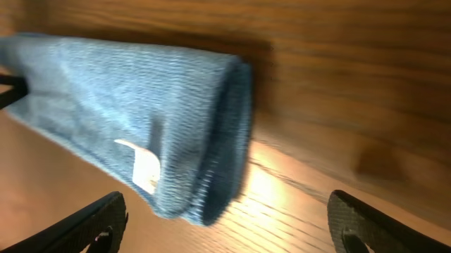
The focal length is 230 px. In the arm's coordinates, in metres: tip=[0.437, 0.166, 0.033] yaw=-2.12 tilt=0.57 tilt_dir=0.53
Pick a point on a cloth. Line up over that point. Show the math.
Cloth: at (157, 95)
Where the gripper would land: (261, 174)
Gap right in the image: about -0.052 m
Gap up in the image: about 0.045 m
Image right, in the arm's axes = (cos(yaw), sin(yaw)) = (cos(-2.12), sin(-2.12)) = (-0.522, -0.853)
Image up, in the arm's axes = (-sin(yaw), cos(yaw)) = (0.853, -0.522)
Move = gap right * image right + gap up * image up = -0.052 * (-0.522, -0.853) + 0.045 * (0.853, -0.522) = (0.066, 0.021) m
Goal = tip + move = (0.437, 0.166) + (0.066, 0.021) = (0.503, 0.187) m
Length of the move = sqrt(0.066^2 + 0.021^2) = 0.069 m
Lined up before the move (within 0.02 m)? 0.069 >= 0.02, so no
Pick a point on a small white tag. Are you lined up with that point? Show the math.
Small white tag: at (146, 166)
Where the gripper would land: (261, 174)
Gap right in the image: about -0.062 m
Gap up in the image: about 0.003 m
Image right, in the arm's axes = (cos(yaw), sin(yaw)) = (cos(-2.12), sin(-2.12)) = (-0.522, -0.853)
Image up, in the arm's axes = (-sin(yaw), cos(yaw)) = (0.853, -0.522)
Move = gap right * image right + gap up * image up = -0.062 * (-0.522, -0.853) + 0.003 * (0.853, -0.522) = (0.035, 0.051) m
Goal = tip + move = (0.437, 0.166) + (0.035, 0.051) = (0.472, 0.217) m
Length of the move = sqrt(0.035^2 + 0.051^2) = 0.062 m
Lined up (within 0.02 m)? 0.062 >= 0.02, so no
